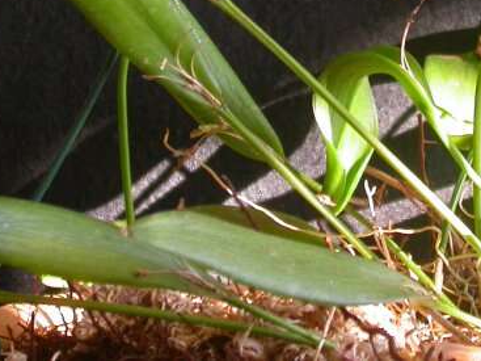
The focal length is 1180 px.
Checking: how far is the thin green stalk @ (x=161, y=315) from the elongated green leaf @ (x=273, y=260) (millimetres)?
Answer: I get 39 millimetres.
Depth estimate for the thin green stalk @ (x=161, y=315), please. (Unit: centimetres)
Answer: 33.8 centimetres.
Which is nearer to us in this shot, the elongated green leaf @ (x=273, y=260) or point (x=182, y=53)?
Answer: The nearer one is the elongated green leaf @ (x=273, y=260).
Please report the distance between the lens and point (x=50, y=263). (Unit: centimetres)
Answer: I'd estimate 32.0 centimetres.
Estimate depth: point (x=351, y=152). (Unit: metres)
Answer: 0.452 metres.
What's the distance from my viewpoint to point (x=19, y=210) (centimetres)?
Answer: The depth is 32.9 centimetres.
